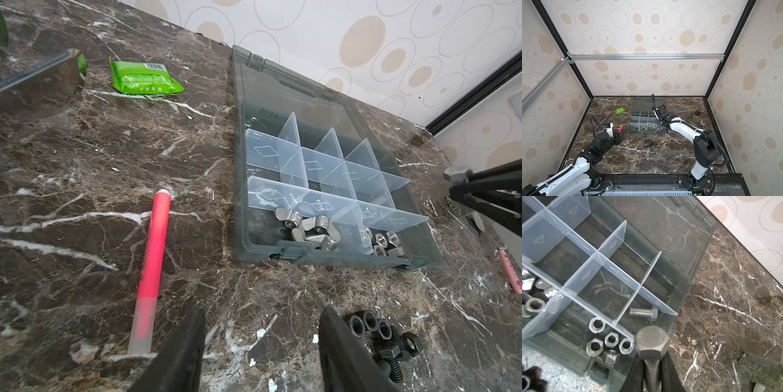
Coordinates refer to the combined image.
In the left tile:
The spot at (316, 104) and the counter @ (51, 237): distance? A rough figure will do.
19 in
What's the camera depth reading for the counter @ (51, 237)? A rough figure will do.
7 in
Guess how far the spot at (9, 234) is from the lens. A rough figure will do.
7 in
